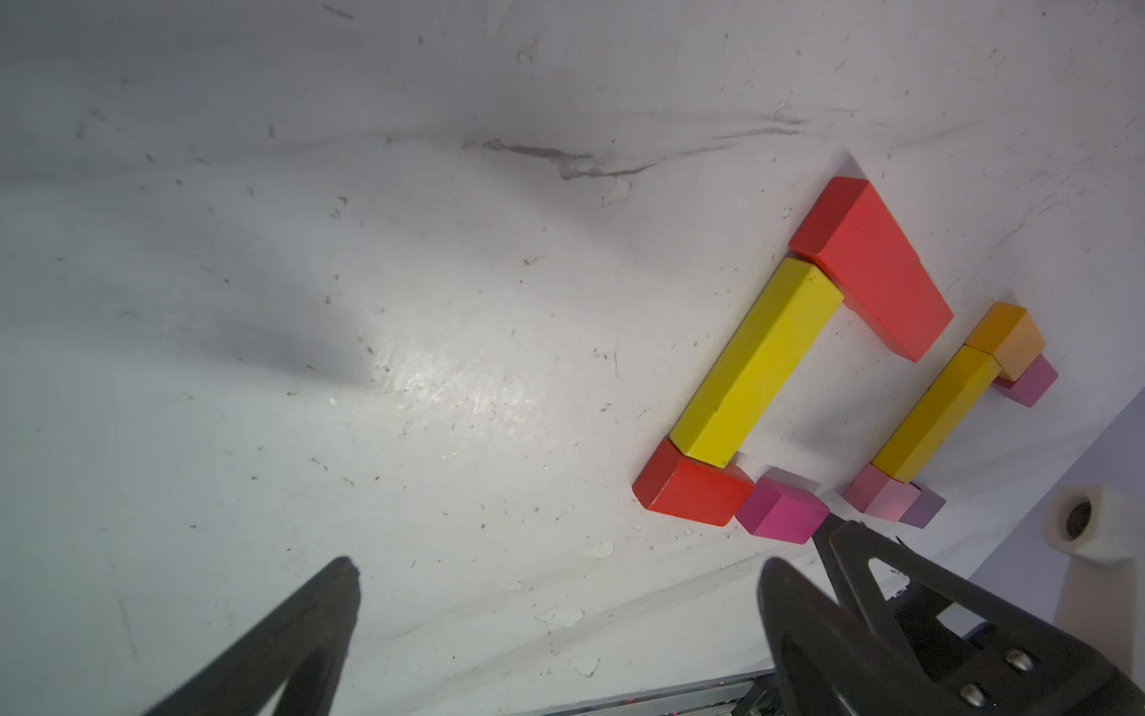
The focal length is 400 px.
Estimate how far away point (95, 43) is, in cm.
8.0
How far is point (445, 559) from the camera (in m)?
0.17
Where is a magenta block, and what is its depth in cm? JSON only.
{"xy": [785, 513], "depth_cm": 23.0}
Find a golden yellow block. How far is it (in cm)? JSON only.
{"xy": [1008, 336], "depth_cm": 24.1}
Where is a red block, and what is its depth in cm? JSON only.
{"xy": [848, 237], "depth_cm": 15.6}
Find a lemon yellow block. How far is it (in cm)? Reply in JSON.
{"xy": [797, 304], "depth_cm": 16.2}
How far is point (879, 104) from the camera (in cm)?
15.4
